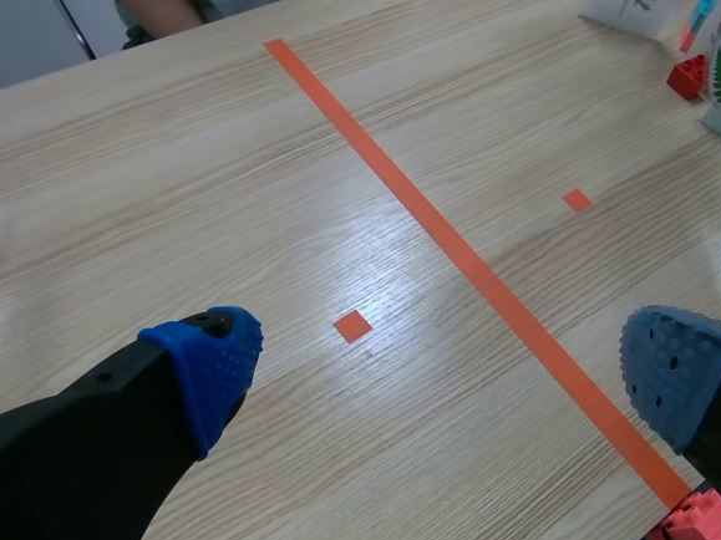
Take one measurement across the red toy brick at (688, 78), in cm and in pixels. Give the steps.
Real size: about 4.2 cm
Edge pixels: (680, 94), (700, 55)
Size in pixels = sqrt((700 - 680)^2 + (94 - 55)^2) = 44 px
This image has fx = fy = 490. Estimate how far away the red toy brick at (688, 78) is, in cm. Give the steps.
Distance from the camera = focal length * real size / size in pixels = 490 * 4.2 / 44 = 46.8 cm
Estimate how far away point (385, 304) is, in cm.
35.3
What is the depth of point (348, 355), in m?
0.332
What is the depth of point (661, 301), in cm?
36.2
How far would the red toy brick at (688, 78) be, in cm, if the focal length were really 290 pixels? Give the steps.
Distance from the camera = focal length * real size / size in pixels = 290 * 4.2 / 44 = 27.7 cm
